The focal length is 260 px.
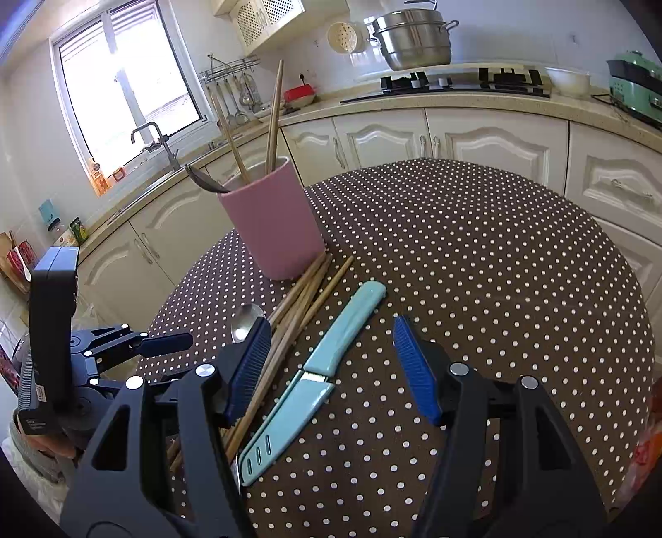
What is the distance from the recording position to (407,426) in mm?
127

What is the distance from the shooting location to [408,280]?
0.22m

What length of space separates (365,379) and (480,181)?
11.92 inches

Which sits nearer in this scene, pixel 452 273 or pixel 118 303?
pixel 452 273

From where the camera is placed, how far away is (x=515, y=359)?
129 mm

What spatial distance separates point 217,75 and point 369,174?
4.978 feet

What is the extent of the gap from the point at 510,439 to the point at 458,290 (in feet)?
0.49

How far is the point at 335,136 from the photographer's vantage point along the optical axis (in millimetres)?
939

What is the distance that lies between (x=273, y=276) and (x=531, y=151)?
2.015 ft

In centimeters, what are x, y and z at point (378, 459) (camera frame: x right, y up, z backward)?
(2.8, -12.2, -11.6)

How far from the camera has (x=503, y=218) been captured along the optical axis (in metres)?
0.23

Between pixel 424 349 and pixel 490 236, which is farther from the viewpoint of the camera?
pixel 490 236

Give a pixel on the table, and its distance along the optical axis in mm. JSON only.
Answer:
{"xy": [496, 248], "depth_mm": 206}

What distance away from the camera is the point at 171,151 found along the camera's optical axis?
125.0 cm

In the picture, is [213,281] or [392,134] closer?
[213,281]

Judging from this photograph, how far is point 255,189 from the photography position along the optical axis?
0.20m

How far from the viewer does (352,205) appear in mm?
352

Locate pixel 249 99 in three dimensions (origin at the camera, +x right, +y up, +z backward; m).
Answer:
(-0.548, 1.041, -1.402)

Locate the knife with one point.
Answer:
[314, 364]
